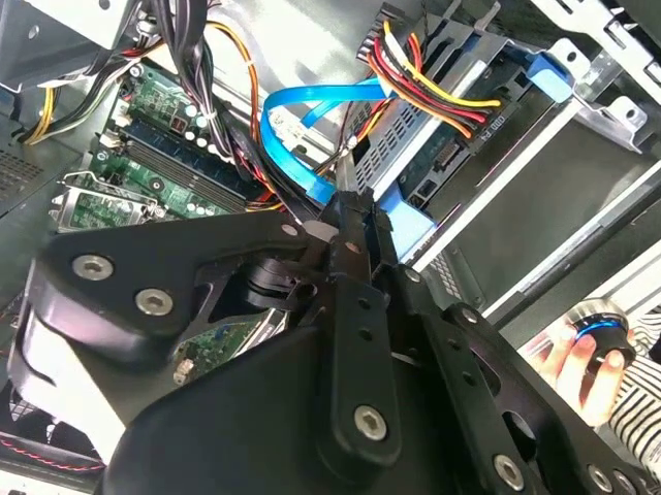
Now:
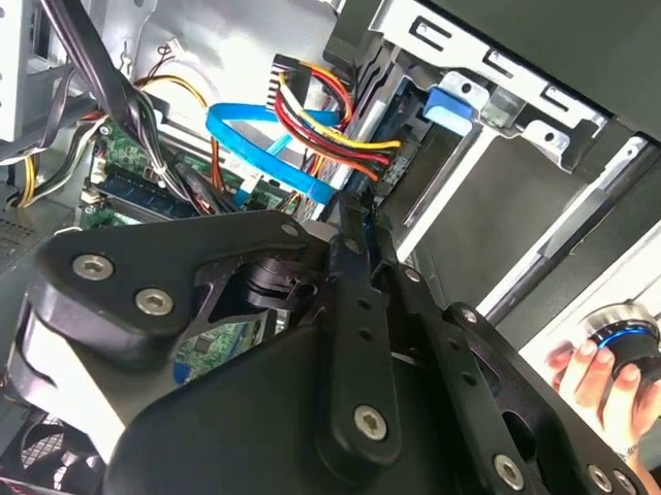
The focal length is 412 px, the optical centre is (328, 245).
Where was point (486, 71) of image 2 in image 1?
[604, 40]
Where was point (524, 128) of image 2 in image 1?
[609, 103]
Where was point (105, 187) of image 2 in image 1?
[132, 131]
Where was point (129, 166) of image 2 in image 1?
[154, 114]
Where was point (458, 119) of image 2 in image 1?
[560, 83]
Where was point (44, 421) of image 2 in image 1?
hidden
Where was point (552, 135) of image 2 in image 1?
[633, 112]
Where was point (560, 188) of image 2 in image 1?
[608, 169]
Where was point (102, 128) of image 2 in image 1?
[133, 68]
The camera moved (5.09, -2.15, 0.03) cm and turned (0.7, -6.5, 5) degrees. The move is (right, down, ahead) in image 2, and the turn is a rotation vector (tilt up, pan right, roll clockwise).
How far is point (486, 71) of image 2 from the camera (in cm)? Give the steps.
Same point in image 1: (604, 40)
Lens distortion: small
With the camera's turn undone = (604, 40) rotated by (-0.7, 6.5, -5) degrees = (654, 2)
Shift in x = 654 - 486 = 168 px
Pixels from centre = 654 - 328 = 326 px
Depth = (focal length * move right - pixels from centre * move ahead) / shift = (412 * 5.09 - 326 * 0.03) / 168 = (2097.08 - 9.78) / 168 = 2087.3 / 168 = 12.4 cm
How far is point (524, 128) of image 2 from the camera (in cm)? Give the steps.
Same point in image 1: (609, 103)
Lens distortion: small
With the camera's turn undone = (609, 103) rotated by (-0.7, 6.5, -5) degrees = (667, 68)
Shift in x = 667 - 524 = 143 px
Pixels from centre = 667 - 328 = 339 px
Depth = (focal length * move right - pixels from centre * move ahead) / shift = (412 * 5.09 - 339 * 0.03) / 143 = (2097.08 - 10.17) / 143 = 2086.91 / 143 = 14.6 cm
